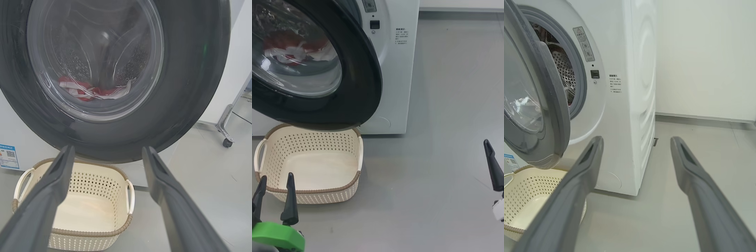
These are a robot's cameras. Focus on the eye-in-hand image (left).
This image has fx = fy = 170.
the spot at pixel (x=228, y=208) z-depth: 71.9 cm
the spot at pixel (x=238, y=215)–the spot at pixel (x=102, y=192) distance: 55.9 cm
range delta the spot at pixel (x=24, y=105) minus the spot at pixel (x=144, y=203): -21.5 cm
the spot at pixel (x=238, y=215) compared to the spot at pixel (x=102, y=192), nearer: The spot at pixel (x=102, y=192)
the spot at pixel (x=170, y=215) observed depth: 6.4 cm
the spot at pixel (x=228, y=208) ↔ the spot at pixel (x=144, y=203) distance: 36.8 cm
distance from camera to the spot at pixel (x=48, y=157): 55.6 cm
